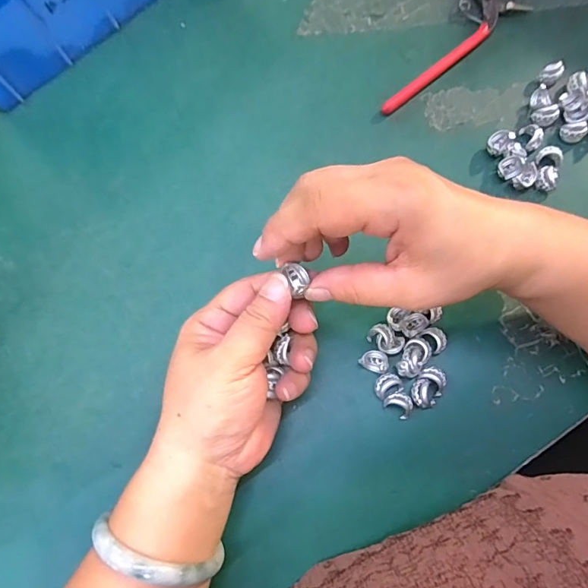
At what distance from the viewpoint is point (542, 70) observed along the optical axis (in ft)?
1.078

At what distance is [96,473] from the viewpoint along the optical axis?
279mm

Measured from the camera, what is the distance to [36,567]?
0.873 ft

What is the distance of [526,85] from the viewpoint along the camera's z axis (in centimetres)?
33.0

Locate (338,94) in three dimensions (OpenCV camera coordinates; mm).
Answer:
(35, -148, 343)

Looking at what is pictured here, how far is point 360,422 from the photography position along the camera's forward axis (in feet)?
0.900

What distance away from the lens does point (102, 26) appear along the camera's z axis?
14.49 inches

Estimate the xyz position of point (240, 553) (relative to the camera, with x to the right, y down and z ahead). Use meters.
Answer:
(-0.032, 0.157, 0.254)

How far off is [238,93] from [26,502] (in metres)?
0.320

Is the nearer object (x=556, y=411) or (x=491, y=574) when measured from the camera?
(x=491, y=574)

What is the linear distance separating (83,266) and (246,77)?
0.614 feet

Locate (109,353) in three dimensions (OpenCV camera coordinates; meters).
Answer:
(-0.123, 0.042, 0.301)

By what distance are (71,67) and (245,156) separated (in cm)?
16.1

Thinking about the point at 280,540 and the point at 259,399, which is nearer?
the point at 259,399

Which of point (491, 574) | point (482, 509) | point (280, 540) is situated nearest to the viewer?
point (491, 574)

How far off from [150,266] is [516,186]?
0.262 metres

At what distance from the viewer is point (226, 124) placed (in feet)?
1.131

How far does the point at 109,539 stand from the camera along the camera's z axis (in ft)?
0.676

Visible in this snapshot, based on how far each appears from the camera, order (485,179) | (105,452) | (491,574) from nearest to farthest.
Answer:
(491,574) → (105,452) → (485,179)

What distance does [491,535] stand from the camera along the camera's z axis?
0.193 metres

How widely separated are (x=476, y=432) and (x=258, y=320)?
160 mm

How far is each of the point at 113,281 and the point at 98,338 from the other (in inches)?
1.62

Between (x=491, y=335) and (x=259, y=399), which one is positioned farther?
(x=491, y=335)
